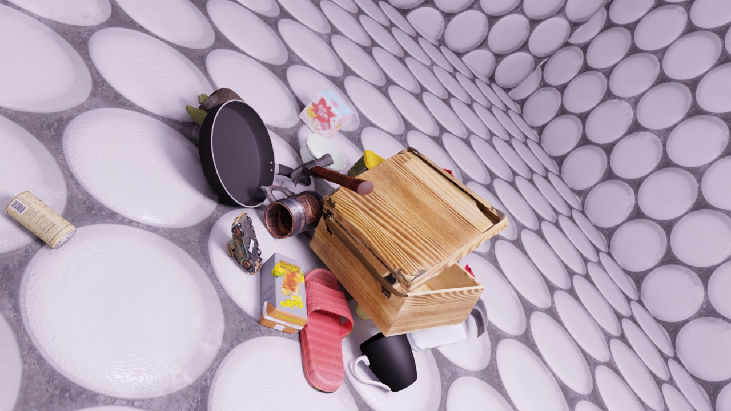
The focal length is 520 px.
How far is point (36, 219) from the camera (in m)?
0.680
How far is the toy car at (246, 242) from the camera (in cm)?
90.7
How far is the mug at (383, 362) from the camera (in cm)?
94.7
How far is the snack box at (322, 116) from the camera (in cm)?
140.3
